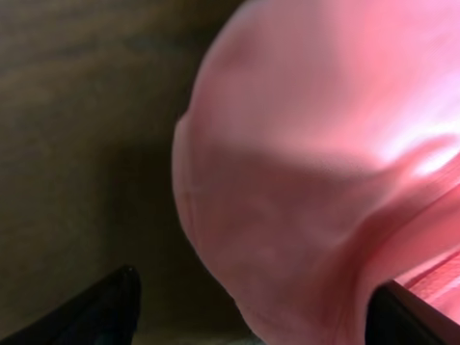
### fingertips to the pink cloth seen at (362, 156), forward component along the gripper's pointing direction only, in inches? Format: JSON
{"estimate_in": 0.7}

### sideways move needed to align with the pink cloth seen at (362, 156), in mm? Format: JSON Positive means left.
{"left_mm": -38}

